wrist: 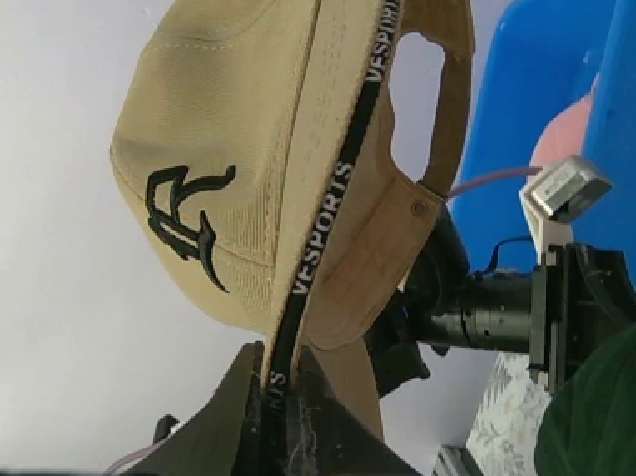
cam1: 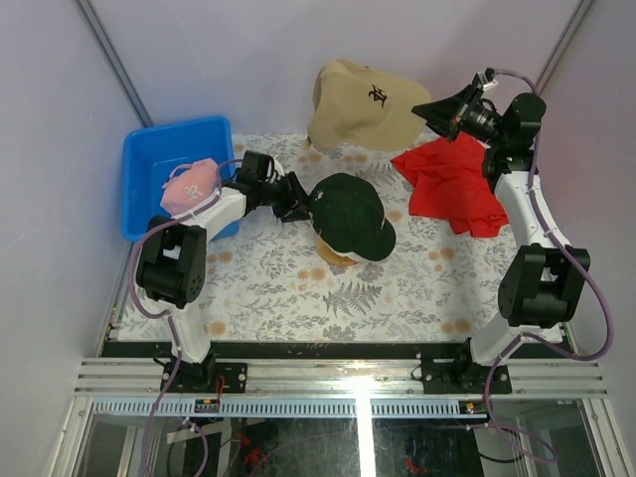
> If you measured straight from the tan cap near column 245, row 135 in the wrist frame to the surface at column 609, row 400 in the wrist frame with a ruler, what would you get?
9.4 inches
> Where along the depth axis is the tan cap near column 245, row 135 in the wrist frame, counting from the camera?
5.7 inches
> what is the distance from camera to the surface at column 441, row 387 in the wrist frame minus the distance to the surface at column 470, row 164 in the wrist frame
5.2 inches
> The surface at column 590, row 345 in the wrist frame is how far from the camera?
16.7 inches
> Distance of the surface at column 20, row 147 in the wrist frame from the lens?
34.2 inches
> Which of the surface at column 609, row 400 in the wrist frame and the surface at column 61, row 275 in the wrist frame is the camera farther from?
the surface at column 61, row 275 in the wrist frame
